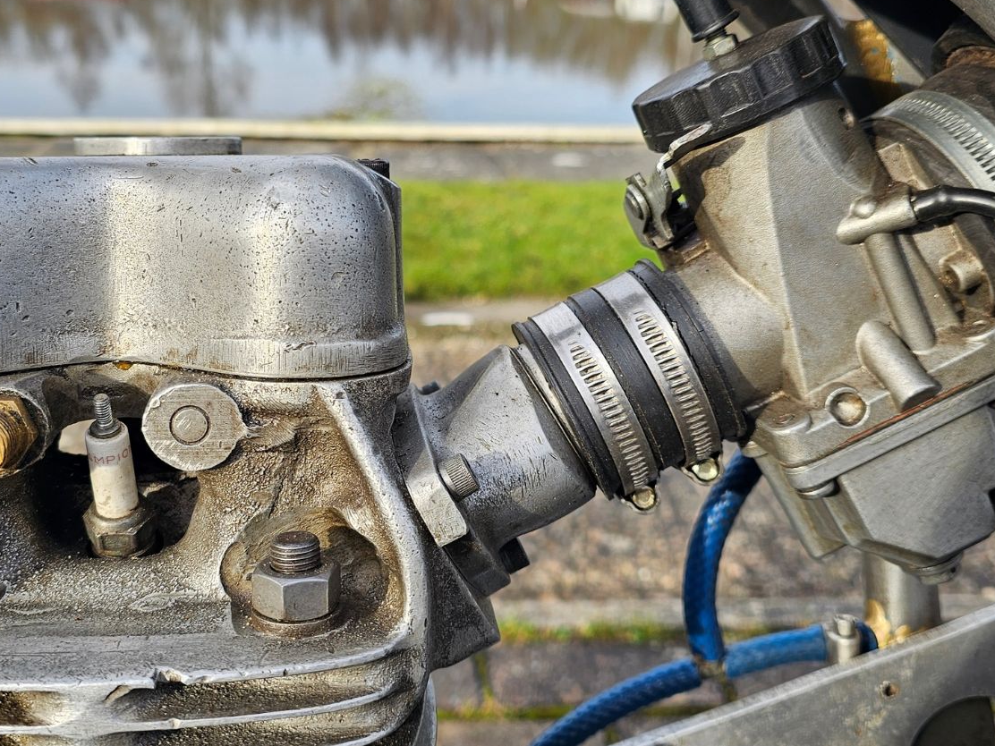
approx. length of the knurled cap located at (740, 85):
57 millimeters.
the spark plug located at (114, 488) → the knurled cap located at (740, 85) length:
201 millimeters.
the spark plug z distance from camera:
434 millimeters.
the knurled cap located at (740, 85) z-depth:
423 millimeters.
